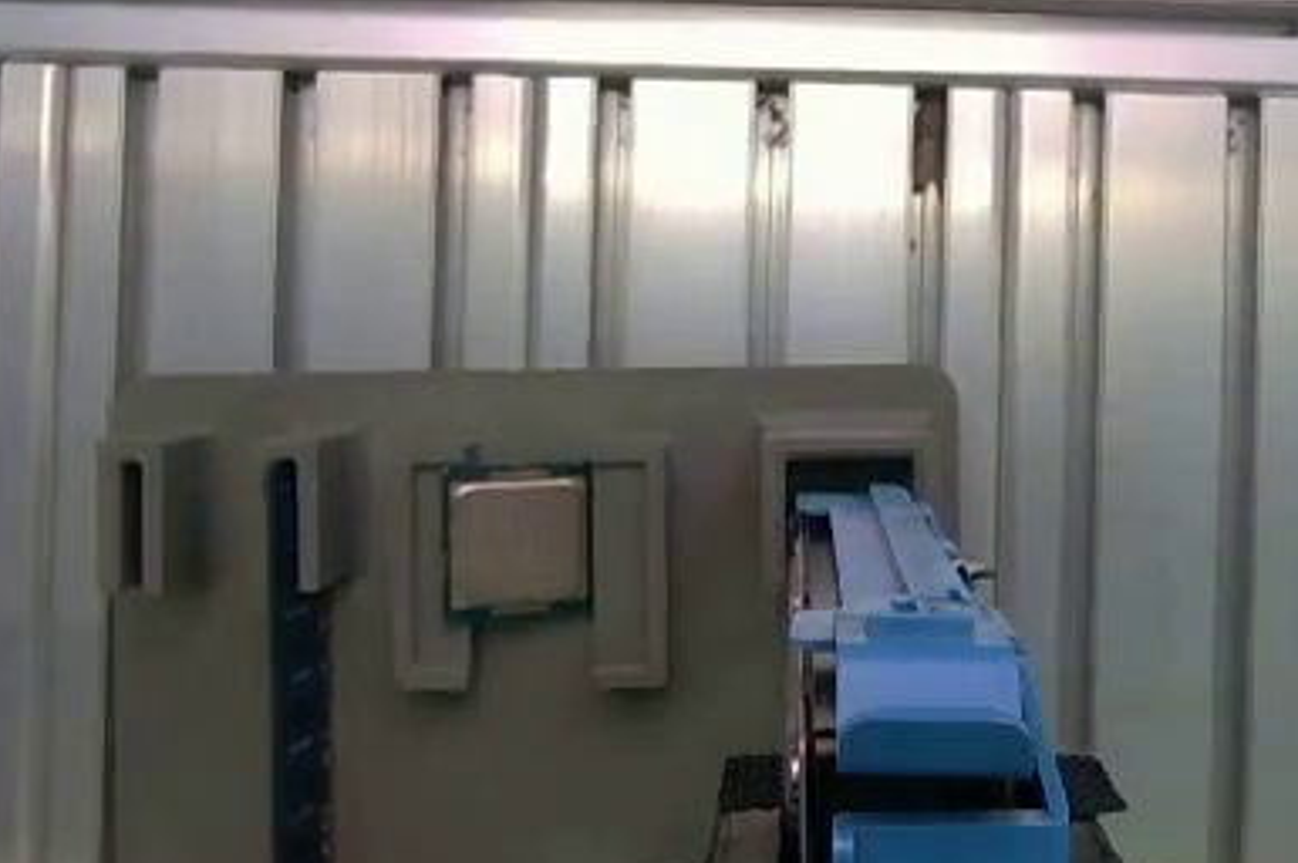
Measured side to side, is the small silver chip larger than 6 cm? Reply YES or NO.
NO
